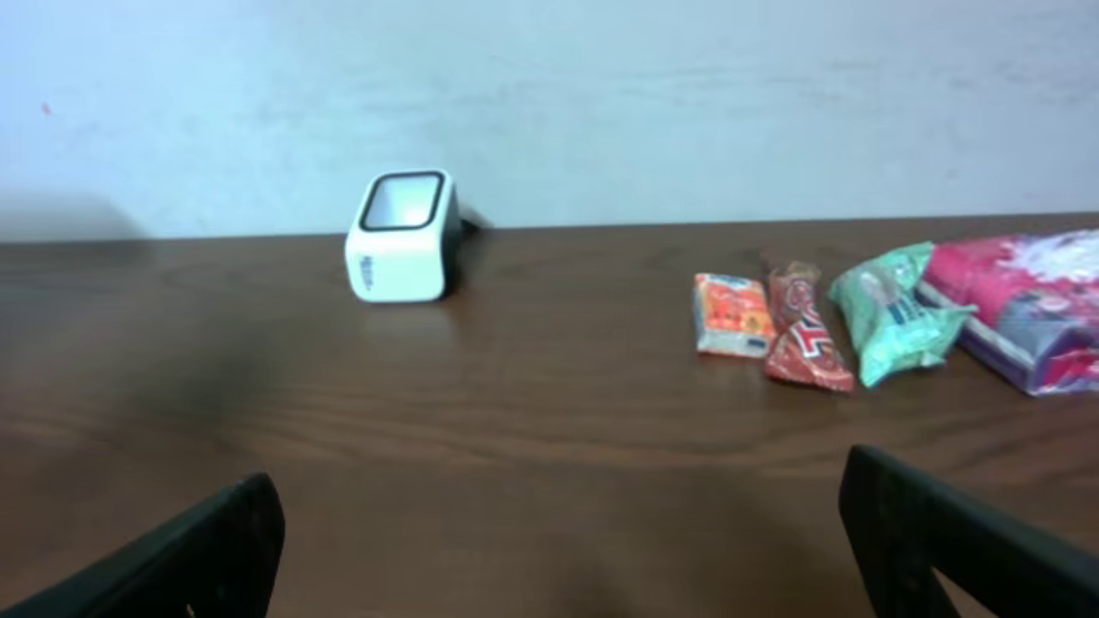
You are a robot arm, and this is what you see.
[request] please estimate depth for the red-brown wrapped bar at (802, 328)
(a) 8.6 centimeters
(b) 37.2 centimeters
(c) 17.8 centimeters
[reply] b
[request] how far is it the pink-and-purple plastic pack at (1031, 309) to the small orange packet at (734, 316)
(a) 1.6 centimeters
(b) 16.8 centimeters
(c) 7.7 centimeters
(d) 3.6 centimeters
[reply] b
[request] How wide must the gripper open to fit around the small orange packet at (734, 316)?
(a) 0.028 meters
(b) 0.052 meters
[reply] b
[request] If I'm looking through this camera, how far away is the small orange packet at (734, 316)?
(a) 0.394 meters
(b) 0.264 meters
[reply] a
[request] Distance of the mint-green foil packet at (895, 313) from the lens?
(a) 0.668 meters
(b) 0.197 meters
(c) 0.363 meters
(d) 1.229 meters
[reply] c
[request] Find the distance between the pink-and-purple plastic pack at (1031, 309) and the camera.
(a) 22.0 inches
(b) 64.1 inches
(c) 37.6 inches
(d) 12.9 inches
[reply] d
